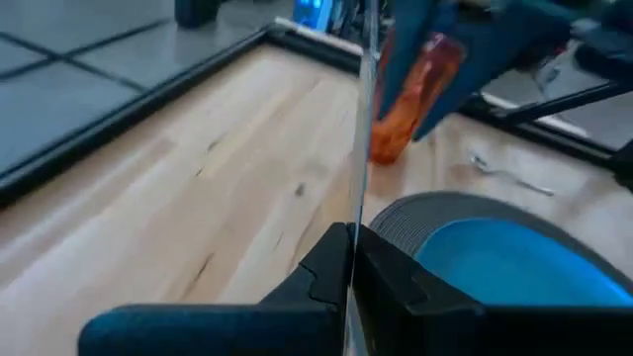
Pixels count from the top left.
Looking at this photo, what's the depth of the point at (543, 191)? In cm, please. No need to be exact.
Roughly 49 centimeters.
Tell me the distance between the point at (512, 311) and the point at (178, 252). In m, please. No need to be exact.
I'd say 0.28 meters.
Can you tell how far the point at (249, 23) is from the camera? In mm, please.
It's 3111 millimeters away.
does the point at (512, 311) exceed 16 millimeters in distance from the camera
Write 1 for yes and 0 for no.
1
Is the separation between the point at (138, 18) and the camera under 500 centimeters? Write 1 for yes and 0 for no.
1
